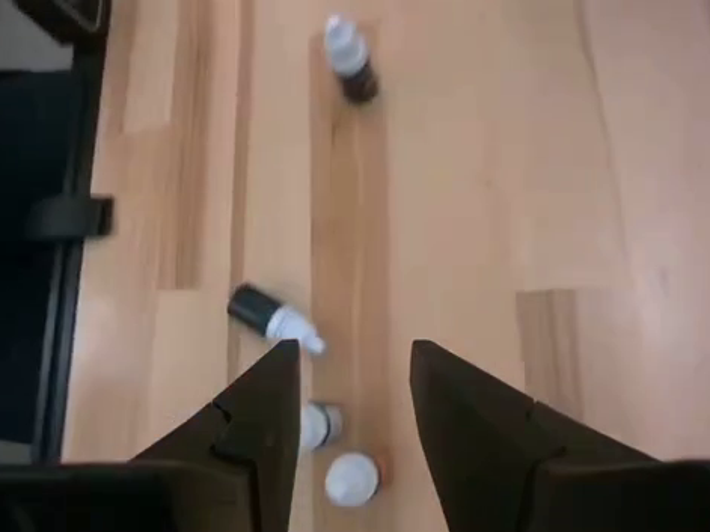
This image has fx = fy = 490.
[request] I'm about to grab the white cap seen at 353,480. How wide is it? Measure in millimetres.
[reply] about 19 mm
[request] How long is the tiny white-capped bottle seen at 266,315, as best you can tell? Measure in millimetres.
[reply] about 49 mm
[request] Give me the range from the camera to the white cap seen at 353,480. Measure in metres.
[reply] about 0.177 m
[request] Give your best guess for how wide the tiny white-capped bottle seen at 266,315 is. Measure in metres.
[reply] about 0.017 m
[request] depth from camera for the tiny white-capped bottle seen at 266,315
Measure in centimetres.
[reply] about 22.1 cm
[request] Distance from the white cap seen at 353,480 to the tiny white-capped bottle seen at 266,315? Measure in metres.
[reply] about 0.080 m
